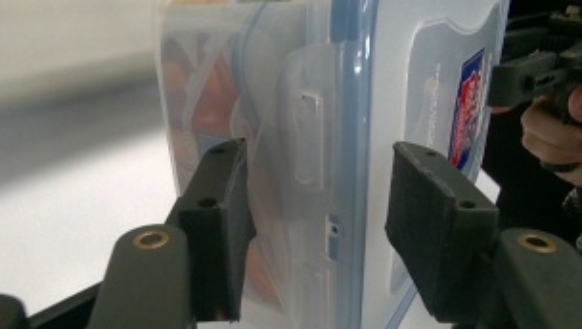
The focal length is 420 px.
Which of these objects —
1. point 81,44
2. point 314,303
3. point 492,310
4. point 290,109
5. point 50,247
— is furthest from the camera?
point 81,44

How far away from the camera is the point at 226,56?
13.2 cm

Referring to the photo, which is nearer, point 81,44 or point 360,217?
point 360,217

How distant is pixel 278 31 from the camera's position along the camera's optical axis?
0.114 m

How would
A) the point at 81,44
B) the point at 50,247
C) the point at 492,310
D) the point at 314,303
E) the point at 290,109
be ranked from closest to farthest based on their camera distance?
the point at 492,310, the point at 290,109, the point at 314,303, the point at 50,247, the point at 81,44

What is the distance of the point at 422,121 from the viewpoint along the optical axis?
17.8 cm

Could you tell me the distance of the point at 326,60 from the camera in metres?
0.103

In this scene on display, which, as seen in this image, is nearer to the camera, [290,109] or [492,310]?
[492,310]

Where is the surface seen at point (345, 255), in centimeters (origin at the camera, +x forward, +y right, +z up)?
(12.4, 1.6, -2.7)

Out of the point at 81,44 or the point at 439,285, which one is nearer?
the point at 439,285

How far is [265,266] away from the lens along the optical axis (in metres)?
0.157

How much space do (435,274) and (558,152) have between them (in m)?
0.239

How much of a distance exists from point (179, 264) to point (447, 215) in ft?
0.173

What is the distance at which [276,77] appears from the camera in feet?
0.388

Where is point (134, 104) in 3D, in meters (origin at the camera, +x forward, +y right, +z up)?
(0.298, -0.111, 0.043)

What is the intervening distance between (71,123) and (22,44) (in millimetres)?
55

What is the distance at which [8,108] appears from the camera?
23.6 centimetres

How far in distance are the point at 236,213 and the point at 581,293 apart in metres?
0.066

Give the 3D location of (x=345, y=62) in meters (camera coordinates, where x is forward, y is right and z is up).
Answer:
(0.100, 0.013, 0.024)

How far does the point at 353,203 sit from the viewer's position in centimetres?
11.6

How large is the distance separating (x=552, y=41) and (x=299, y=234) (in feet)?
0.792

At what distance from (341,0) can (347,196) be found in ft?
0.163

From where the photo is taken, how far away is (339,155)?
0.360 feet
